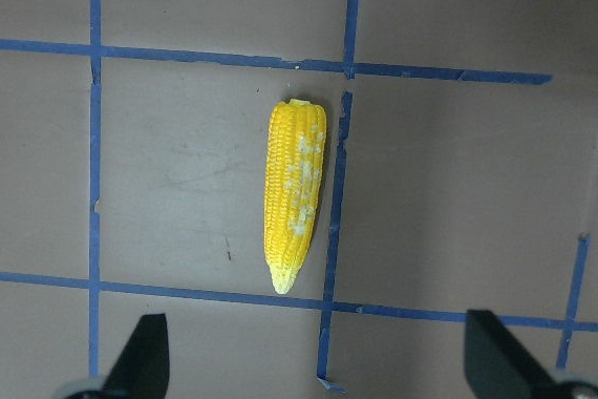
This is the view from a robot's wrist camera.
### How far apart are the fingertips and the corn @ (x=293, y=210)?
A) 273 mm B) 1018 mm C) 527 mm D) 1966 mm
A)

